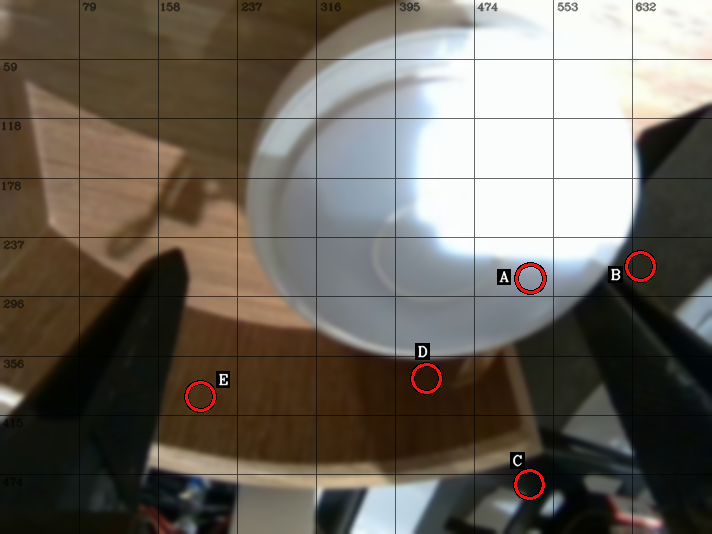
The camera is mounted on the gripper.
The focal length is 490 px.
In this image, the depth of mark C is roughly 16 in.
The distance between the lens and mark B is 24 in.
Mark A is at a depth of 4 in.
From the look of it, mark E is 11 in from the camera.
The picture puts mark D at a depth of 11 in.
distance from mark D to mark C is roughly 7 in
